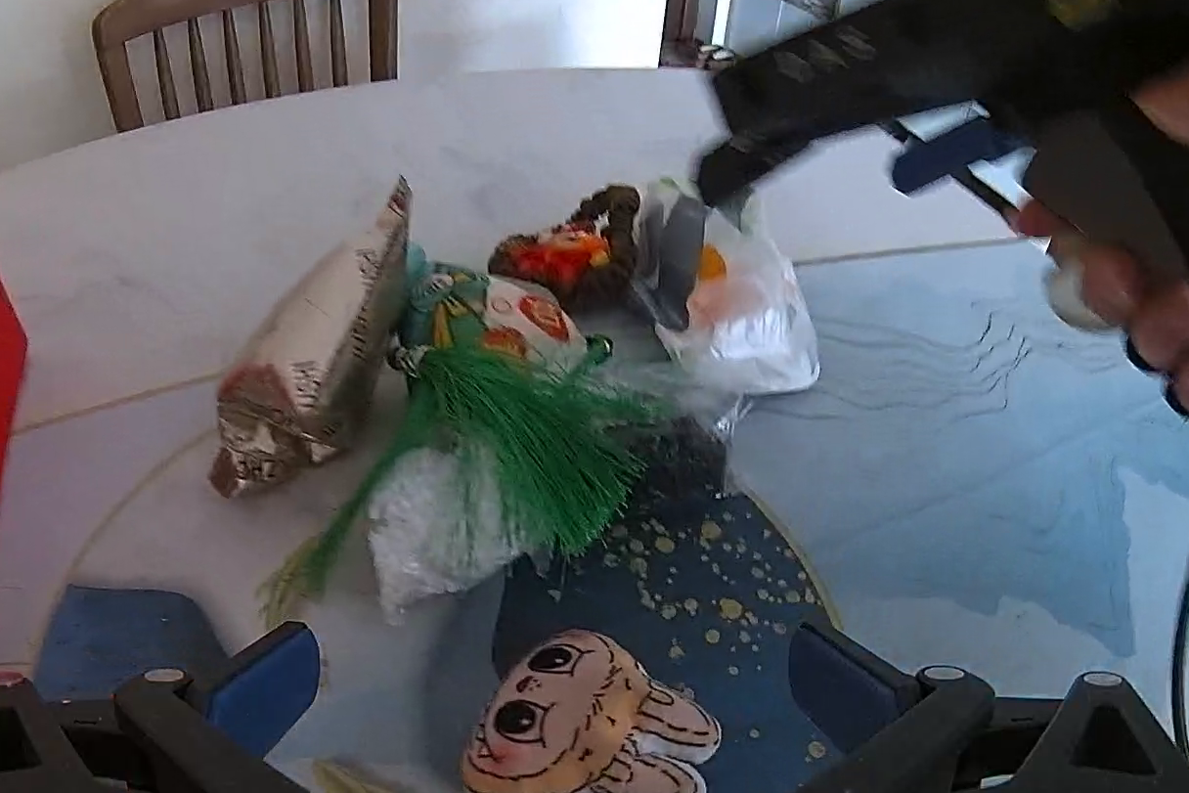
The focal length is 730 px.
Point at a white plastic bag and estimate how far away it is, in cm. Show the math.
Pixel: (750, 337)
Opposite edges: (705, 242), (757, 394)
Size in the image = √((757 - 705)² + (394 - 242)²) = 161 px
True size ≈ 5.7 cm
Distance from the camera = focal length · true size / size in the image = 730 · 5.7 / 161 = 25.8 cm
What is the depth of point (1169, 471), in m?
0.267
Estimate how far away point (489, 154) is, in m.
0.403
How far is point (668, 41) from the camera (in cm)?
282.2
